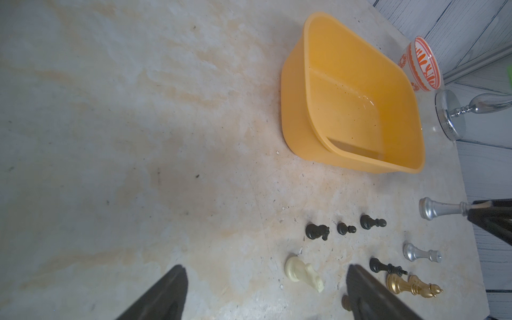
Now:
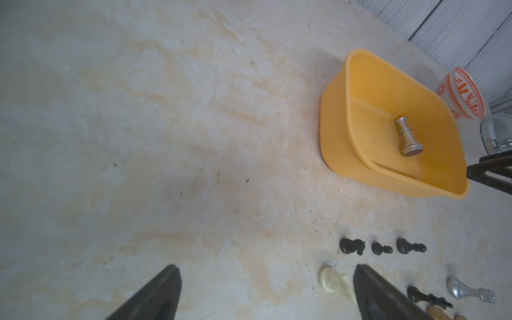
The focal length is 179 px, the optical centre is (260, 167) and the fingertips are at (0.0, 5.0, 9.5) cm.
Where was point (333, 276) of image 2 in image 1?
[299, 265]
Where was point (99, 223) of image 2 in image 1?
out of view
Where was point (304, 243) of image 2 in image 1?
[268, 235]
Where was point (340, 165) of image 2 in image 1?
[303, 149]
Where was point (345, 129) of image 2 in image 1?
[305, 110]
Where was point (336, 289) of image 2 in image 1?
[302, 278]
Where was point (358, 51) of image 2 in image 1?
[317, 15]
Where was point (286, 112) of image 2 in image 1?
[241, 90]
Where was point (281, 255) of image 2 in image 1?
[243, 254]
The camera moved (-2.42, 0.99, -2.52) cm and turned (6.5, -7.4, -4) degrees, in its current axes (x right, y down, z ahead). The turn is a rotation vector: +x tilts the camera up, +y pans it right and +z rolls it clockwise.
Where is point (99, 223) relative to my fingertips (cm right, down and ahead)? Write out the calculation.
Match in image 1: out of view, so can't triangulate
Depth by eye: about 14.3 cm
Right of the camera: about -12.9 cm
Down from the camera: about 4.2 cm
Offset = (right, down, depth) - fingertips = (-12.9, 4.2, 14.3) - (0.0, 5.0, 9.5) = (-12.9, -0.8, 4.8) cm
Between the fingers? no
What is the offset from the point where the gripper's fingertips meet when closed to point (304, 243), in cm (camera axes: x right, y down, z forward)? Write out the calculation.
Match in image 1: (268, 235)
Lens distortion: small
With the camera's turn undone = (268, 235) rotated by (-6.5, 7.4, 4) degrees = (287, 262)
Shift in y = 262 - 243 = 19 px
Pixels from centre = 262 - 167 = 95 px
Depth = (focal length * move down - pixels from centre * move ahead) / shift = (179 * 0.99 - 95 * (-2.52)) / 19 = (177.21 - (-239.4)) / 19 = 416.61 / 19 = 21.9 cm
Right of the camera: about 5.3 cm
Down from the camera: about 8.6 cm
Offset = (right, down, depth) - fingertips = (5.3, 8.6, 21.9) - (0.0, 5.0, 9.5) = (5.3, 3.6, 12.4) cm
Between the fingers? no
